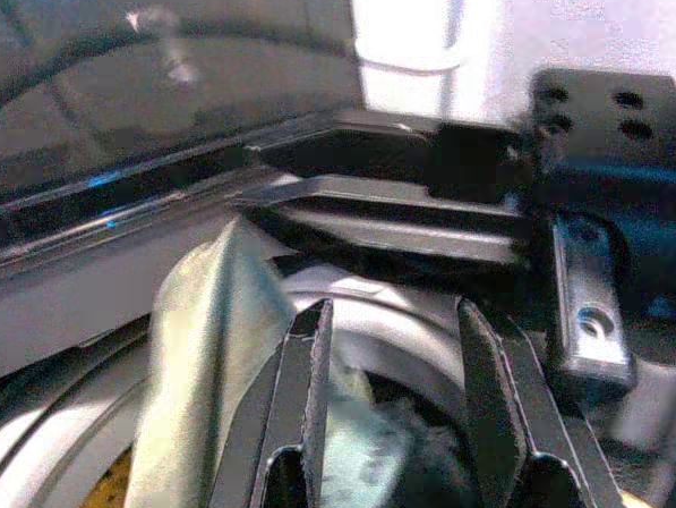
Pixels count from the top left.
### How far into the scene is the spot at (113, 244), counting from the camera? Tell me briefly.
Close to 28 centimeters.

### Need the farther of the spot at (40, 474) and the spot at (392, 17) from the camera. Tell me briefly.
The spot at (392, 17) is further.

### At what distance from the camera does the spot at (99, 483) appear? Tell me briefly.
The spot at (99, 483) sits about 38 centimeters away.

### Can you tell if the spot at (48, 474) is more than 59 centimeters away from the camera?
No.

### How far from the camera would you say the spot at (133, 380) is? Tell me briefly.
About 38 centimeters.

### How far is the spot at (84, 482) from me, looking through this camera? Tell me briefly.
37 centimeters, roughly.

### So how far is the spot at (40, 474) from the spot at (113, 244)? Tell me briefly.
I'd say 21 centimeters.

